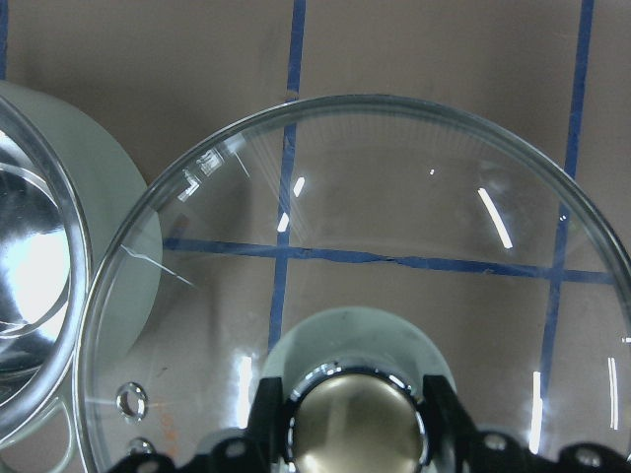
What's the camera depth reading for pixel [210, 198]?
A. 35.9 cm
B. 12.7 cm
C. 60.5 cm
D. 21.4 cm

A

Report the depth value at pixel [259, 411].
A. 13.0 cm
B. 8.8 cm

A

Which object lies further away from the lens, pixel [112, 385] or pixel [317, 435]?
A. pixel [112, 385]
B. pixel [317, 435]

A

